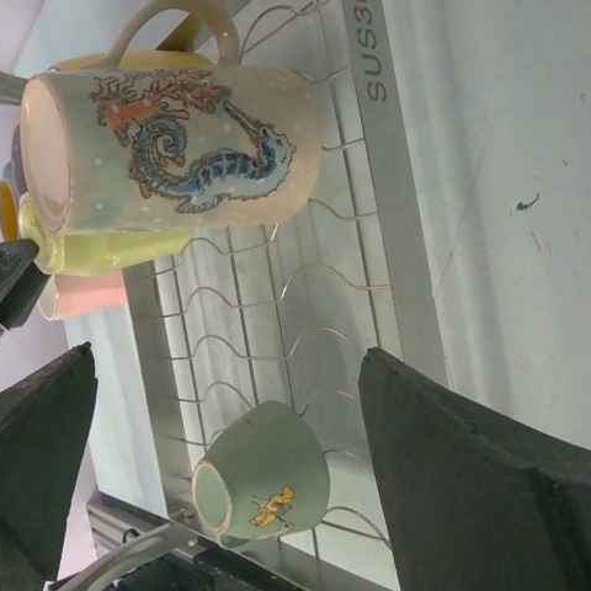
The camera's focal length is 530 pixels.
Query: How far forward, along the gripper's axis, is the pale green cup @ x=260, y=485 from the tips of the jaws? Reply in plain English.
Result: Projected onto the approach axis, the distance from the fingertips to the pale green cup @ x=260, y=485 comes to 2.9 cm.
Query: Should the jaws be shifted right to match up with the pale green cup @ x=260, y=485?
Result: yep
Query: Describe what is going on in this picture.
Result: A metal wire drying rack stands on a pale surface and holds several colourful cups and mugs, some of them decorated. Dark gripper fingers reach into the view, and the image is turned on its side.
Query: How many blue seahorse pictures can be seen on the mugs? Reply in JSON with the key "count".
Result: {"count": 1}
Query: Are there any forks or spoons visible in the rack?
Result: No, none are visible.
